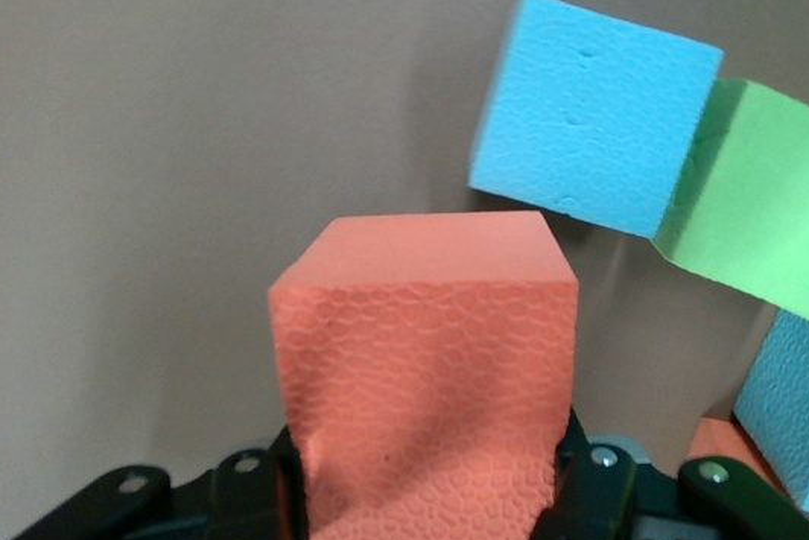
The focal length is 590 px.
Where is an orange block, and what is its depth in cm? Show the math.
Location: (425, 327)
Edge pixels: (280, 379), (571, 379)
Apparent size = 571 - 280 = 291 px
Physical size: about 5.9 cm
Distance from the camera = focal length * physical size / apparent size = 590 * 5.9 / 291 = 12.0 cm
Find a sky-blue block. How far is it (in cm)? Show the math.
Location: (598, 98)
Edge pixels: (492, 87), (689, 145)
Apparent size = sqrt((689 - 492)^2 + (145 - 87)^2) = 205 px
Physical size: about 6.0 cm
Distance from the camera = focal length * physical size / apparent size = 590 * 6.0 / 205 = 17.3 cm
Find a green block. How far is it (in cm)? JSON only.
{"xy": [789, 196], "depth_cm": 17.7}
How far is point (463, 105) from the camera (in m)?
0.232
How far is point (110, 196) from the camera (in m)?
0.241
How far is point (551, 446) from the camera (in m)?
0.123
